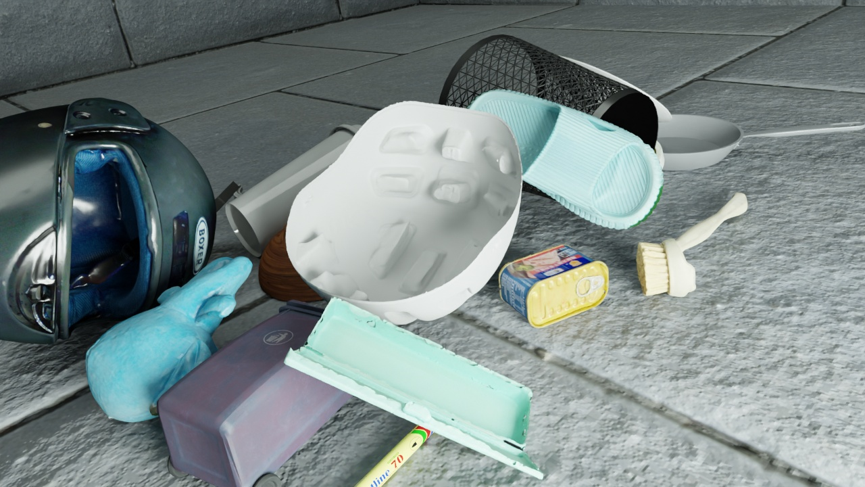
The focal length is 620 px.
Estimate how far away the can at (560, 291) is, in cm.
64.6
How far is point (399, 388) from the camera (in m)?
0.433
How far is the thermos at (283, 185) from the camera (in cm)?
87.4
